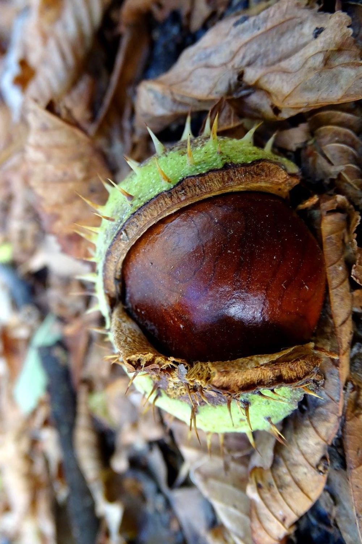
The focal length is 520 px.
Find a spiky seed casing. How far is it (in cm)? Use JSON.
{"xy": [169, 365], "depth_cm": 8.3}
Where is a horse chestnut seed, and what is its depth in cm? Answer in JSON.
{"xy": [226, 279], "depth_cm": 8.2}
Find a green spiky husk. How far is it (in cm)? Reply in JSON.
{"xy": [126, 209], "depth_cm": 8.9}
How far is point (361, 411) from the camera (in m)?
0.093
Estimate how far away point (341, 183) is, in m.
0.098
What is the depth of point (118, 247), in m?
0.089
